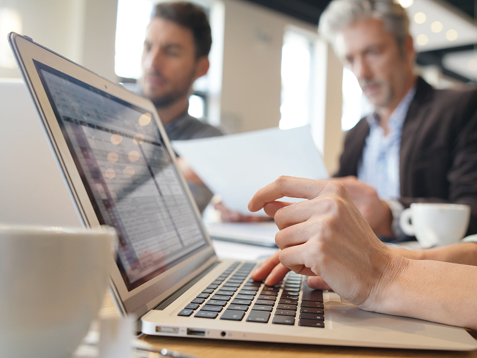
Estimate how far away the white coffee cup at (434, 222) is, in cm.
77.8
